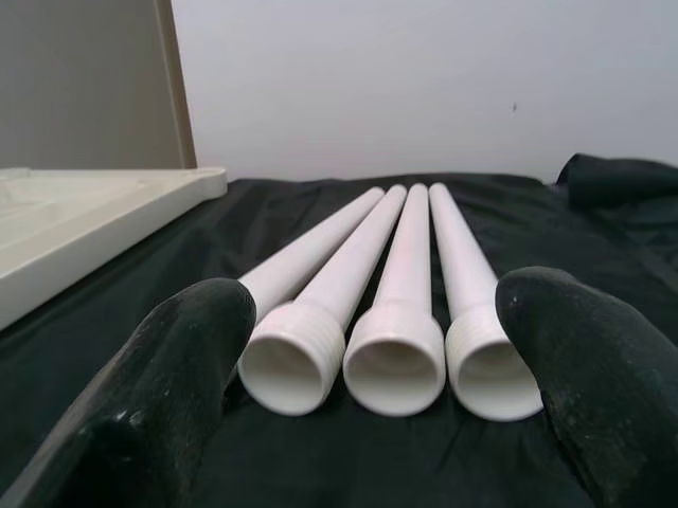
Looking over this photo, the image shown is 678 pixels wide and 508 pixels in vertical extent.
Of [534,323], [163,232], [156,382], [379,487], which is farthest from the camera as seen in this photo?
[163,232]

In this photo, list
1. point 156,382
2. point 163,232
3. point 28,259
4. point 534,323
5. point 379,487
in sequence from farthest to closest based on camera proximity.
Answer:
point 163,232 > point 28,259 > point 379,487 > point 534,323 > point 156,382

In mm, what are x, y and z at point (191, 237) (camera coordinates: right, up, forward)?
(-146, 12, 424)

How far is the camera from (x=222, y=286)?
0.091 meters

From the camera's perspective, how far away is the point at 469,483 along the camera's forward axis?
15.0cm

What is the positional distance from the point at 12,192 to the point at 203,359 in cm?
73.5

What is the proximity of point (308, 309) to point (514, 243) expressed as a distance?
0.851 ft

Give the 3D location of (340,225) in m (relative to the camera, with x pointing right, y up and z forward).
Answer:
(0.001, 0.022, 0.398)

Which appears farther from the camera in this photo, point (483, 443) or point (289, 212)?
point (289, 212)

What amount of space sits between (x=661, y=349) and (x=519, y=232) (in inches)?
15.40

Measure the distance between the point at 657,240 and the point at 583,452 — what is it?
1.403 feet

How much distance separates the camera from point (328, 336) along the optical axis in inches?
8.01

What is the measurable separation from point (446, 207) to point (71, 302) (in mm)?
346

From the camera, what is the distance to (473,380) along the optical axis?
0.636 feet

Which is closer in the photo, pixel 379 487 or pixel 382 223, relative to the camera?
pixel 379 487

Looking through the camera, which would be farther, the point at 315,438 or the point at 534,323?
the point at 315,438

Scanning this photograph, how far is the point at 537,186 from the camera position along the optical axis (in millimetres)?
556

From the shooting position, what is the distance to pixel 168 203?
0.509 m

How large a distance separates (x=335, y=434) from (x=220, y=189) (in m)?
0.514

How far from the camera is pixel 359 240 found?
355 millimetres

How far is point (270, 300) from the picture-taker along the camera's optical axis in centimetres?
26.1

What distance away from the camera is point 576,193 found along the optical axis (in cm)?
49.9

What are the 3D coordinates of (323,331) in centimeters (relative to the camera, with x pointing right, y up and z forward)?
(-0.8, -3.9, 20.2)
